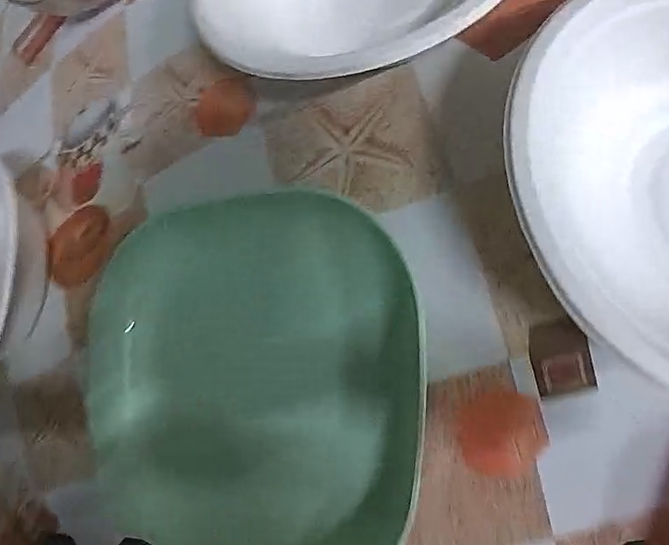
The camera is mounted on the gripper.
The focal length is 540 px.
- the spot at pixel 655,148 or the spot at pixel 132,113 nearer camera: The spot at pixel 655,148
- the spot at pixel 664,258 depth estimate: 15.8 centimeters
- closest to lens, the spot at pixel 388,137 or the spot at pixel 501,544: The spot at pixel 501,544
